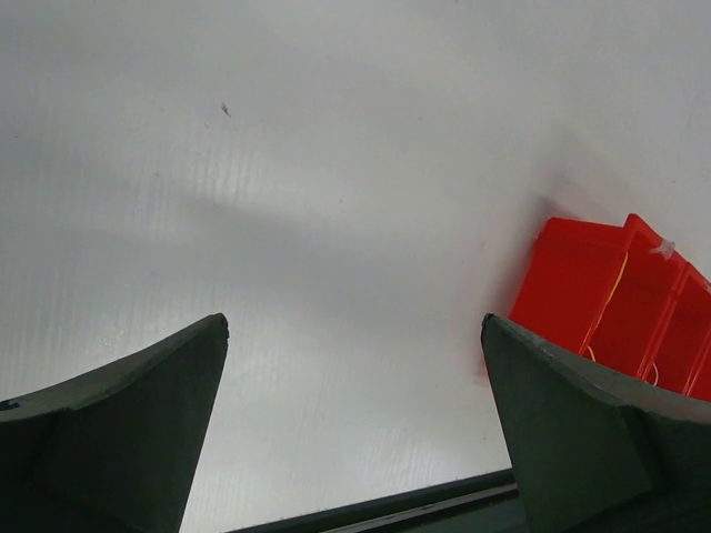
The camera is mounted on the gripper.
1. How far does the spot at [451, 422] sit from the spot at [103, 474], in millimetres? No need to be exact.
358 mm.
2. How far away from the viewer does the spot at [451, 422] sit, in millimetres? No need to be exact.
395 mm.
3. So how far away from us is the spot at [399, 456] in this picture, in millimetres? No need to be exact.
370 mm.
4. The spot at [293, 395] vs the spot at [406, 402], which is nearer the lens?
The spot at [293, 395].
